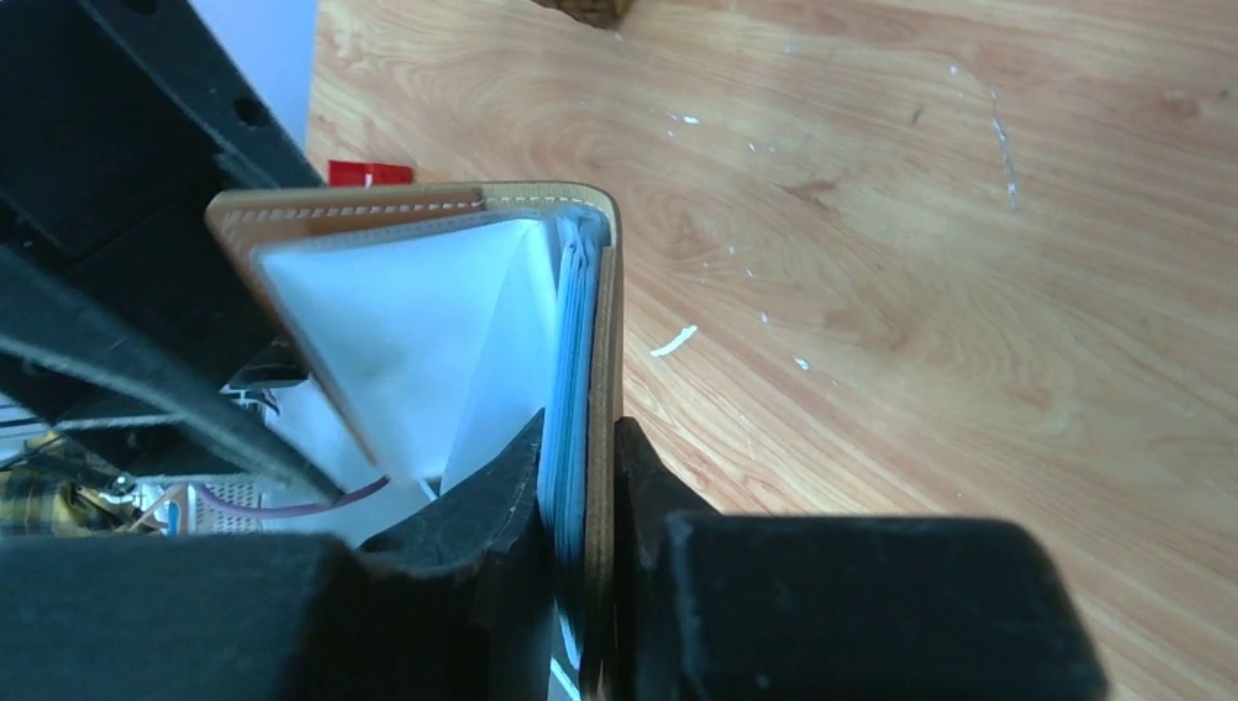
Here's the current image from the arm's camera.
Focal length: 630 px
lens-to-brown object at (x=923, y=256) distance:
22.5 centimeters.
